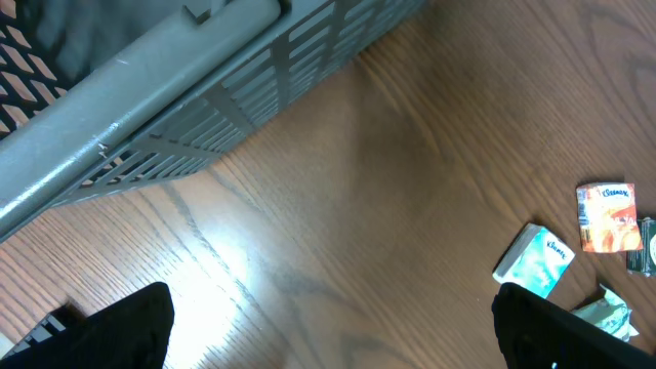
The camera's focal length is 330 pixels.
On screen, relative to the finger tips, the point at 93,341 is lower.
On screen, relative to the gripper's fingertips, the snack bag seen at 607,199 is higher.
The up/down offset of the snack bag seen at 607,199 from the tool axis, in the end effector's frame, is 9.7cm down.
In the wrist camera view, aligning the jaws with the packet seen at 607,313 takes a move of 29.9cm right and 20.9cm down.
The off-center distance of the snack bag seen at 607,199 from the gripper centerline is 29.7cm right.
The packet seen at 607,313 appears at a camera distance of 35.6cm.
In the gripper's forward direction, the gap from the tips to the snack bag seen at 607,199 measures 24.1cm.
